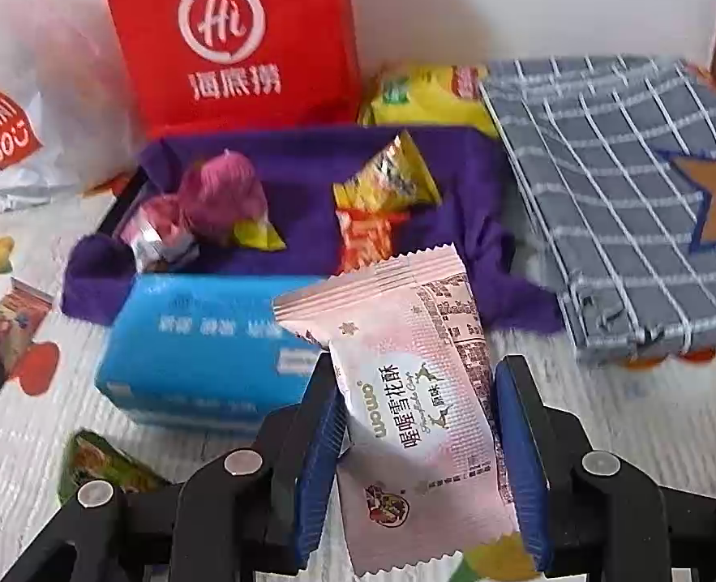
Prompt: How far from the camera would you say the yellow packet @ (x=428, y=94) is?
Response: 18.3 inches

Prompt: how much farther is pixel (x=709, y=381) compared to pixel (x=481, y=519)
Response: 6.2 inches

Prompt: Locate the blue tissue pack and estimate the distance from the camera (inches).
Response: (x=201, y=347), 10.6 inches

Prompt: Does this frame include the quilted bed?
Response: No

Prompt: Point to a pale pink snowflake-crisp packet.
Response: (x=422, y=370)

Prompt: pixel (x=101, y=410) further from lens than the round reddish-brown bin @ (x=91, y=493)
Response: Not in frame

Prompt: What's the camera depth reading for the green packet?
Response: 9.5 inches

